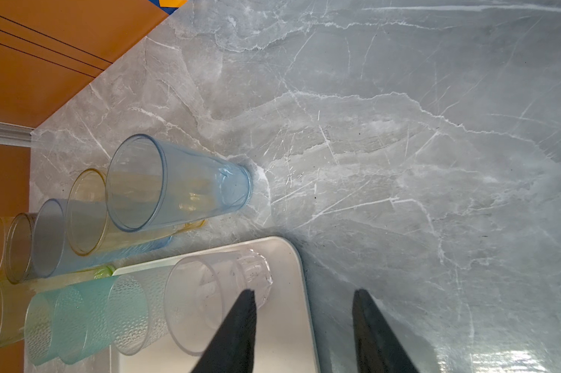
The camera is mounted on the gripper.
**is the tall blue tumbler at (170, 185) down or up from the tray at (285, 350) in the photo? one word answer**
Up.

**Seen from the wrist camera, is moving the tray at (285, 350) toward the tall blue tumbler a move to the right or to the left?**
Left.

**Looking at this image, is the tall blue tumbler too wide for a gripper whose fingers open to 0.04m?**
Yes.

